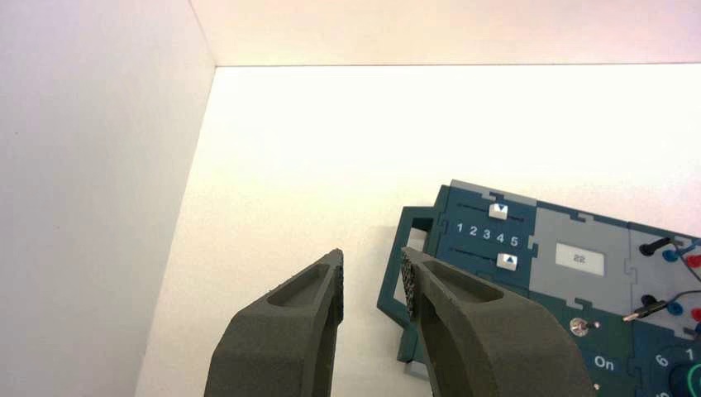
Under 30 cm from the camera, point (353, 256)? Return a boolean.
False
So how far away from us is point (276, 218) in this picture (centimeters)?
Approximately 50.7 cm
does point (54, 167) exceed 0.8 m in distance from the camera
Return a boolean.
False
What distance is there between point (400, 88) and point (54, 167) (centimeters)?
Approximately 47.9 cm
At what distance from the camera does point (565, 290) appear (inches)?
Approximately 14.5 in
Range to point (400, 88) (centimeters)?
Approximately 60.3 cm
